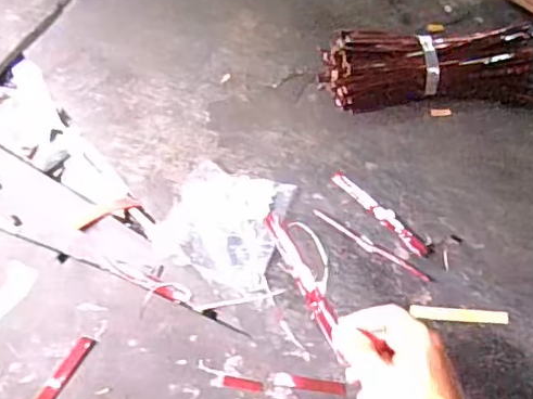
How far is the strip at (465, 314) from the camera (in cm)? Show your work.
Endpoints: (410, 312), (509, 319)
Physical size ≈ 10.3 cm
Apparent size = √((509 - 410)² + (319 - 312)²) = 99 px
Focal length ≈ 620 px
Depth = focal length × physical size / apparent size = 620 × 10.3 / 99 = 64.5 cm
